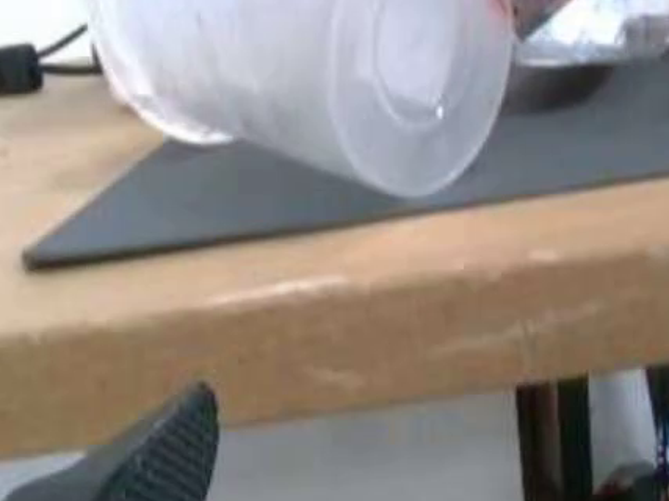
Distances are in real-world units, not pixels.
The Euclidean distance from the spot at pixel (582, 265) to the spot at pixel (400, 453) measures 30.4 in.
The image puts the spot at pixel (613, 456) at a depth of 43.4 in.
Of the spot at pixel (394, 223) and the spot at pixel (80, 118), the one farther from the camera is the spot at pixel (80, 118).
As the crow flies, the spot at pixel (613, 456) to the spot at pixel (619, 279) is 41.2 in.
The spot at pixel (19, 193) sits deeper in the scene than the spot at pixel (582, 265), by 6.1 in.
